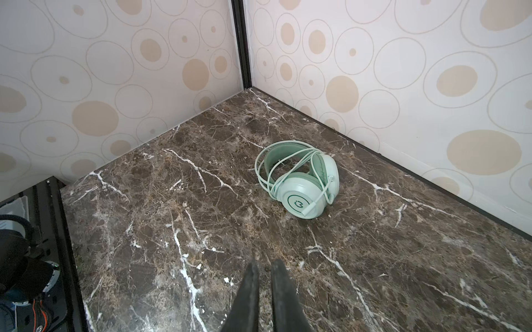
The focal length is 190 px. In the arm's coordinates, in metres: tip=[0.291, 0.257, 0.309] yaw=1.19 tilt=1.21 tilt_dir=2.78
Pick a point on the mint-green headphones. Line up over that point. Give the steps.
Mint-green headphones: pixel (305, 191)
Where the gripper would land: (272, 322)
Error right in the picture: about 0.072 m
Error up in the picture: about 0.178 m
Picture right, in the arm's axes = (cos(yaw), sin(yaw)) = (cos(1.19), sin(1.19)) = (0.372, 0.928)
Picture up, in the arm's axes = (-sin(yaw), cos(yaw)) = (-0.928, 0.372)
Move = error right * picture right + error up * picture up = 0.072 * (0.372, 0.928) + 0.178 * (-0.928, 0.372) = (-0.138, 0.133) m
New position = tip + move = (0.291, 0.257) + (-0.138, 0.133) = (0.153, 0.390) m
Distance to move = sqrt((-0.138)^2 + 0.133^2) = 0.192 m
Lined up already (within 0.02 m)? 0.192 >= 0.02, so no
